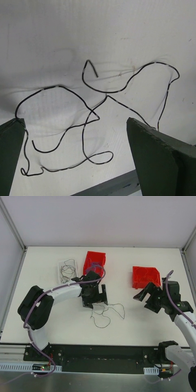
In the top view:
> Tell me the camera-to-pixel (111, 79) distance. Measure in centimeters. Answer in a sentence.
The range from the camera to pixel (111, 79) is 18 cm.
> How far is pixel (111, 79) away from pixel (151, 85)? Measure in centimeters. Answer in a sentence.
distance from pixel (111, 79) to pixel (151, 85) is roughly 6 cm
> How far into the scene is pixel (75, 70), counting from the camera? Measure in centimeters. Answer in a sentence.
Pixel (75, 70) sits 15 cm from the camera.
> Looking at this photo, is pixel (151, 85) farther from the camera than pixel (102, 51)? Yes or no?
Yes
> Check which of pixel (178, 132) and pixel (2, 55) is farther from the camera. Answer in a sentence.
Depth comparison of pixel (178, 132) and pixel (2, 55): the farther is pixel (178, 132).
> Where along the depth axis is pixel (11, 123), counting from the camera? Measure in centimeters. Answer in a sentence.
The camera sees pixel (11, 123) at a depth of 11 cm.
